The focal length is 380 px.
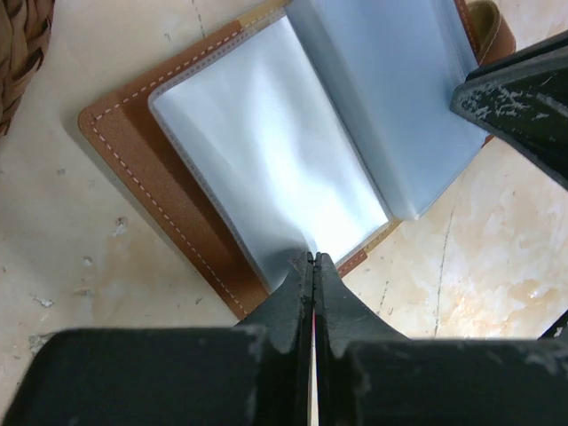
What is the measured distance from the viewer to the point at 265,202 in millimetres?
139

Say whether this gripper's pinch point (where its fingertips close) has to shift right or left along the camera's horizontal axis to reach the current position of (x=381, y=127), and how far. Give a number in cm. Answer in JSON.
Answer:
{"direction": "right", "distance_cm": 2.5}

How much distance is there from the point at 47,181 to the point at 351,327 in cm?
9.8

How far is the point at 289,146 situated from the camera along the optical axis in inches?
5.44

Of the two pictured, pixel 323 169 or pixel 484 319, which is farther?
pixel 484 319

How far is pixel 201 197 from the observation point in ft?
0.44

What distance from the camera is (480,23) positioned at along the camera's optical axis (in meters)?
0.16

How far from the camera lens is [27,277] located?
120 mm

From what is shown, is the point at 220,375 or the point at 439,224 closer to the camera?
the point at 220,375

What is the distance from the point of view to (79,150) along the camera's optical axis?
0.393 feet

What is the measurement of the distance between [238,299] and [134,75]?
8.4 cm

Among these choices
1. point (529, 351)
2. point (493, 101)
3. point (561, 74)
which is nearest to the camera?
point (529, 351)

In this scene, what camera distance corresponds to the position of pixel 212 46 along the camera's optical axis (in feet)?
0.41

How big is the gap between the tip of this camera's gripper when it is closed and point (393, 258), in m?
0.05

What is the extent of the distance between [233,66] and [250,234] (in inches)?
2.26

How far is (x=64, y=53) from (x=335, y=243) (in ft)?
0.36

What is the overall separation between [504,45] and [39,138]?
0.621 feet

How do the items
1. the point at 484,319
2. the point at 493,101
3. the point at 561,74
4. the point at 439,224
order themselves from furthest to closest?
the point at 484,319 > the point at 439,224 > the point at 493,101 > the point at 561,74

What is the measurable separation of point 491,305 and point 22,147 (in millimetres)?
227

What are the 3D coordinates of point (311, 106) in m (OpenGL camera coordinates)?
(0.010, 0.038, -0.139)

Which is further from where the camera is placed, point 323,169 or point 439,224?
point 439,224

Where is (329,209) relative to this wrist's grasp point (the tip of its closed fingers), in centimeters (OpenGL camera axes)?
(0.6, 2.1, -0.1)

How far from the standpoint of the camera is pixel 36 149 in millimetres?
116

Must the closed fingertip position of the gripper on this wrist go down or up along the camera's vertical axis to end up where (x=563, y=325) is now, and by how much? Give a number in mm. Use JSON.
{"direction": "down", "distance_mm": 58}

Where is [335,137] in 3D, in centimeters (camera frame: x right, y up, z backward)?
(2.0, 2.9, -14.4)

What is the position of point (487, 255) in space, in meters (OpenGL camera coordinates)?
(0.112, -0.023, -0.202)

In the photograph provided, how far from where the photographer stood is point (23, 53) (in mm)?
98
